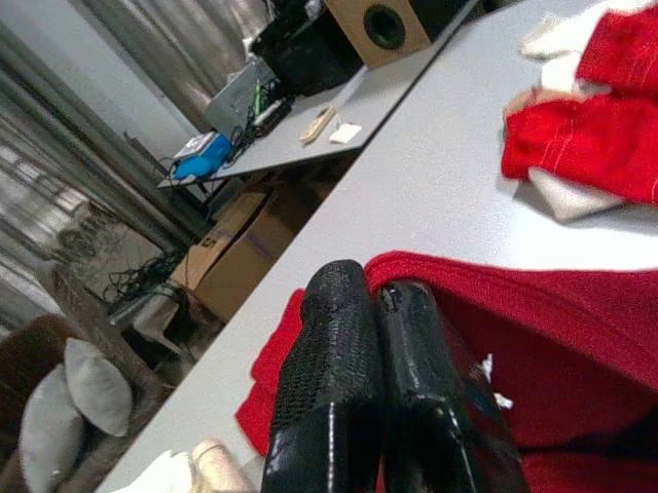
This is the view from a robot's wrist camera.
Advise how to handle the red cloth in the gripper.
Keep a firm hold on the fabric and lift it slowly so it doesn't snag or drag other items along.
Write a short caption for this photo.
Gripper holding red fabric over a table
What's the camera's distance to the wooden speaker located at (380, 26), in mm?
967
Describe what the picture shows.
A black gripper pinches a red cloth above a pale table with more red and white fabric on it, while a cluttered second table, cardboard boxes, grey curtains and a seat with cushions appear in the background.
